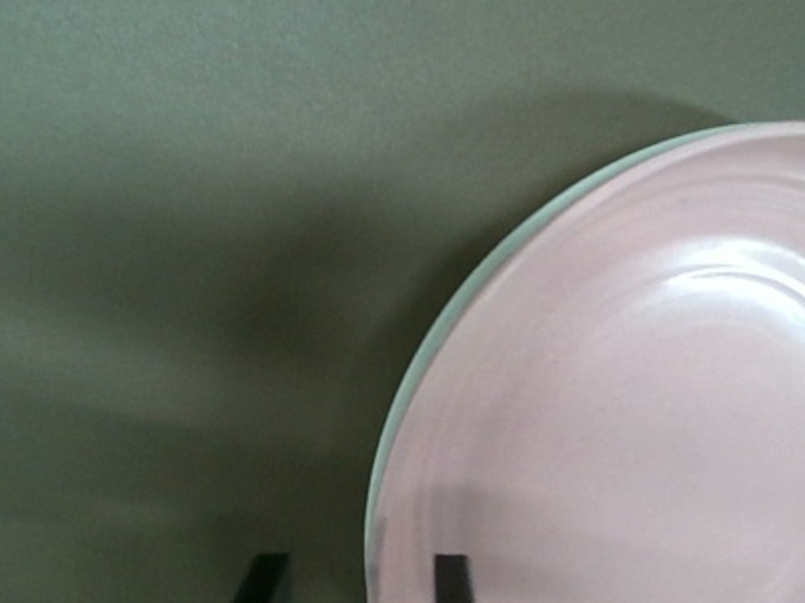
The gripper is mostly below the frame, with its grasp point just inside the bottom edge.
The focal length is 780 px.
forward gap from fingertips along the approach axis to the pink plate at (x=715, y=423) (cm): 4.9
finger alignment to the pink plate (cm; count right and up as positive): +9.4, +2.6
